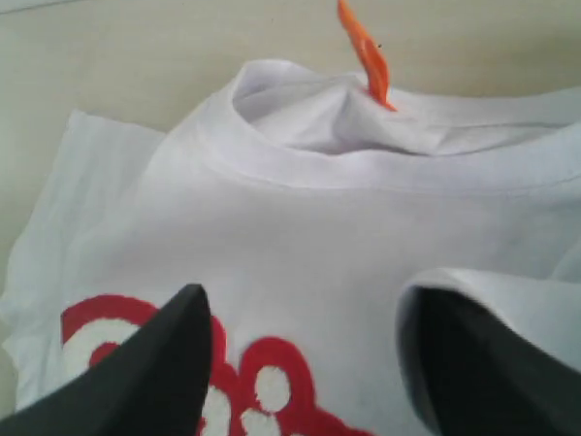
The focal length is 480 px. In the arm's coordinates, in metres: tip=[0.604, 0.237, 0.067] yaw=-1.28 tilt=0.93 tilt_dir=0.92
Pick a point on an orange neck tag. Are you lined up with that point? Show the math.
Orange neck tag: pixel (364, 55)
Where the gripper would land if lowered vertically: (417, 334)
Error right in the picture ≈ 0.011 m, ignoring height (the point only appears left of the landing spot because of the viewpoint)
Error up in the picture ≈ 0.079 m
Picture right, in the arm's axes = (cos(yaw), sin(yaw)) = (cos(-1.28), sin(-1.28)) = (0.287, -0.958)
Picture up, in the arm's axes = (-sin(yaw), cos(yaw)) = (0.958, 0.287)
Move = error right × picture right + error up × picture up = 0.011 × (0.287, -0.958) + 0.079 × (0.958, 0.287) = (0.079, 0.012) m
Target = tip + move = (0.604, 0.237) + (0.079, 0.012) = (0.683, 0.249) m
Length of the move = √(0.079² + 0.012²) = 0.080 m
Lined up (within 0.02 m)? 0.080 ≥ 0.02, so no
